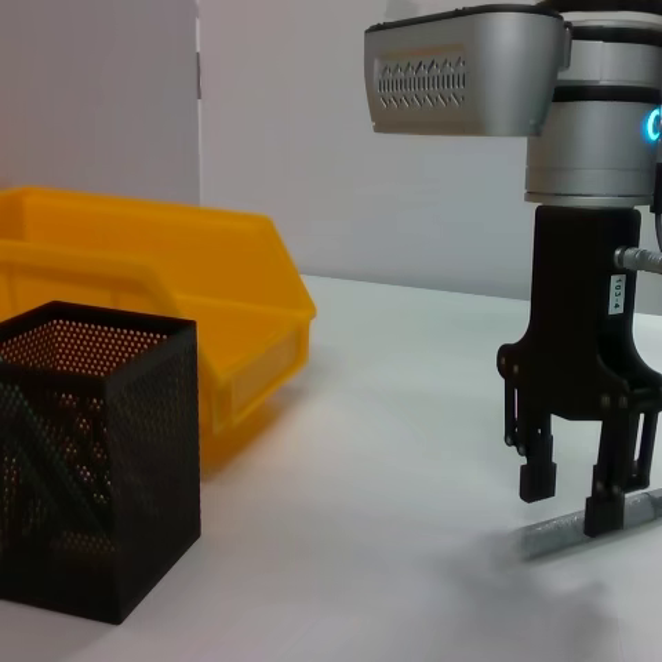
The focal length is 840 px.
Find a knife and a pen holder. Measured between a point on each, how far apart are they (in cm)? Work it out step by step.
Knife: pixel (648, 504), depth ≈ 44.6 cm
Pen holder: pixel (87, 470), depth ≈ 32.3 cm
Gap in the image plane ≈ 24.9 cm
Depth gap = 44.6 - 32.3 = 12.3 cm
Total distance = √(gap in the image plane² + depth gap²) = √(24.9² + 12.3²) = 27.8 cm
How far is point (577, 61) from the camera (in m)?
0.301
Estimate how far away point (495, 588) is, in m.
0.385
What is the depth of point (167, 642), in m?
0.337
